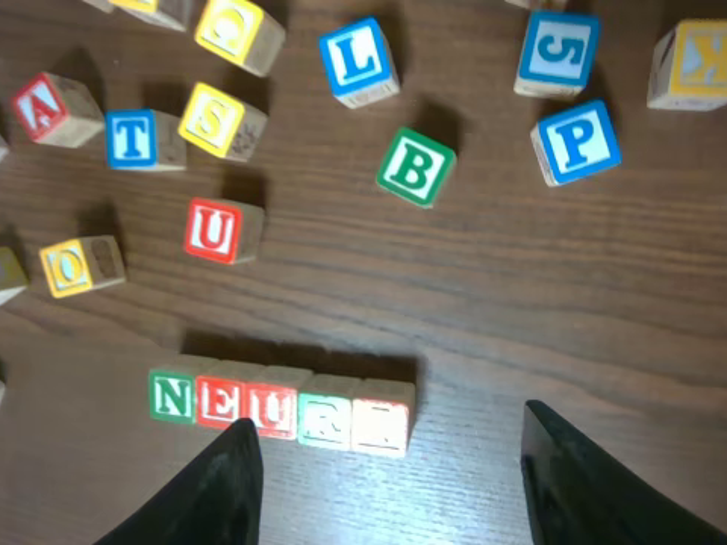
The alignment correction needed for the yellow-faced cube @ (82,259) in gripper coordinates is 170 mm left and 41 mm down.
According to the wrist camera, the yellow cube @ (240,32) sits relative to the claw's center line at 78 mm up.
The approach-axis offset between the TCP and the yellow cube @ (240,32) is 201 mm.
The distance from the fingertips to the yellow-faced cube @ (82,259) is 256 mm.
